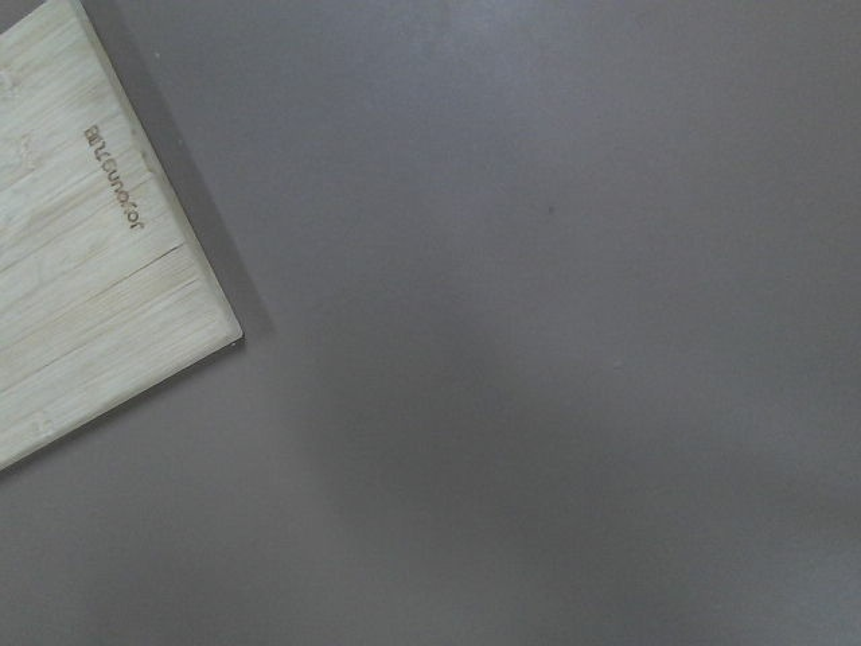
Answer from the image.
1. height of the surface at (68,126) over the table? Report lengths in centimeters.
1.5
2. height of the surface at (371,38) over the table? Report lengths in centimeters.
0.0
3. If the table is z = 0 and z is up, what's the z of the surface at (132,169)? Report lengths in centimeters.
1.6
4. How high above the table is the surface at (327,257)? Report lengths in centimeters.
0.0
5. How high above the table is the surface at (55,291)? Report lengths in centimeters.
1.6
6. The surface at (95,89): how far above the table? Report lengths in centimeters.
1.5
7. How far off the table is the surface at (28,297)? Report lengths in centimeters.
1.6
